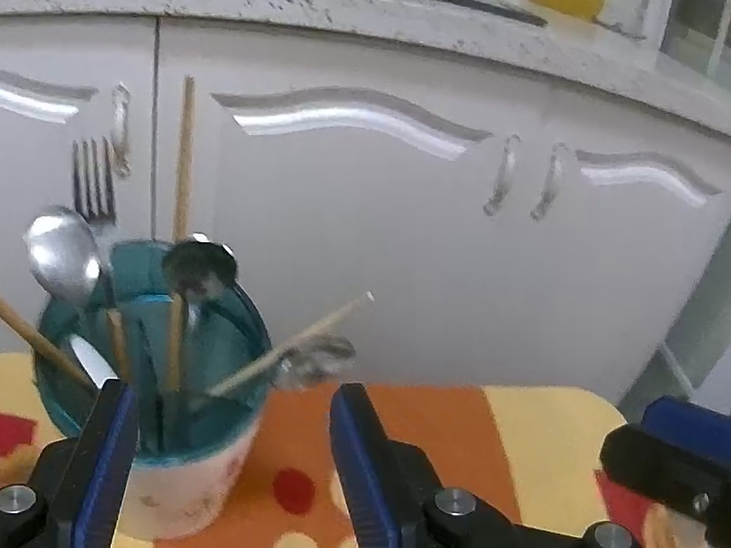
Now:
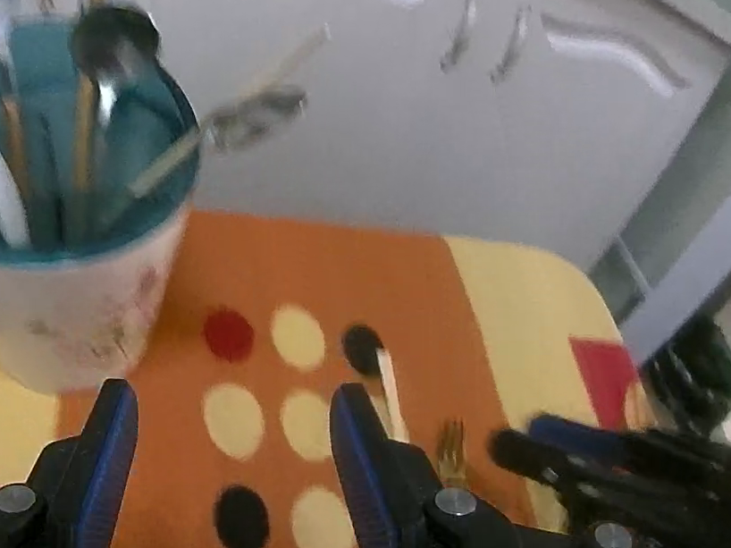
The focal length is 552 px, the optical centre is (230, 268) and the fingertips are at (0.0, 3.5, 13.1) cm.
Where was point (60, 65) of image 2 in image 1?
[153, 278]
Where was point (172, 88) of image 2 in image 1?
[248, 305]
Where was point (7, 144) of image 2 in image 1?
[113, 351]
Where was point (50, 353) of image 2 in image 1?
[153, 516]
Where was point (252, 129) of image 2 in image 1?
[316, 370]
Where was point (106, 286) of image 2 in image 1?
[201, 475]
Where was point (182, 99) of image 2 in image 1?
[256, 315]
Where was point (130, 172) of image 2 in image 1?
[214, 372]
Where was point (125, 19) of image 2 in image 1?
[208, 252]
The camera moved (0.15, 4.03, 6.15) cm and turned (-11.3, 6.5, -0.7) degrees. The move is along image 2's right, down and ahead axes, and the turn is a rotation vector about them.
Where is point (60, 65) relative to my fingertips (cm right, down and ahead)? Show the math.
Same point in image 1: (153, 278)
Lens distortion: too large to triangulate
Depth by eye ≈ 23.9 cm
Right of the camera ≈ -8.0 cm
Down from the camera ≈ -9.6 cm
From the fingertips = (right, down, depth) − fingertips = (-8.0, -9.6, 23.9) − (0.0, 3.5, 13.1) = (-8.0, -13.1, 10.8) cm
If I closed now, would that point be between the fingertips? no
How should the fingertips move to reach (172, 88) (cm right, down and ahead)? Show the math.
Same point in image 1: (248, 305)
Lens distortion: too large to triangulate
Depth by eye ≈ 23.1 cm
Right of the camera ≈ -2.5 cm
Down from the camera ≈ -7.9 cm
From the fingertips = (right, down, depth) − fingertips = (-2.5, -7.9, 23.1) − (0.0, 3.5, 13.1) = (-2.5, -11.4, 10.0) cm
If I closed now, would that point be between the fingertips? no
